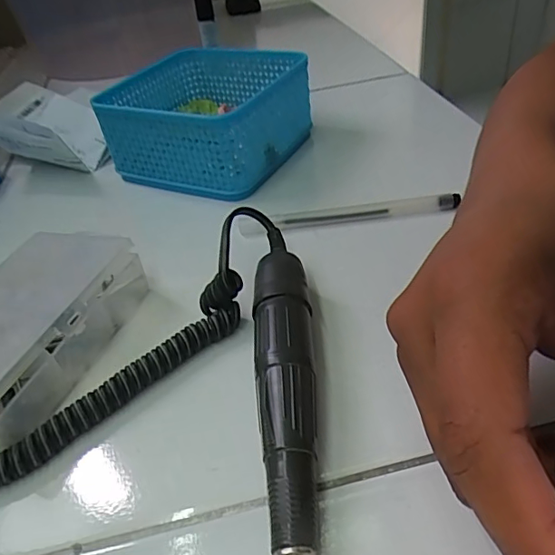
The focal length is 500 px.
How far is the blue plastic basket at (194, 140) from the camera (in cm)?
40.3
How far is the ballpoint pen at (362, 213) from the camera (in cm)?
32.4
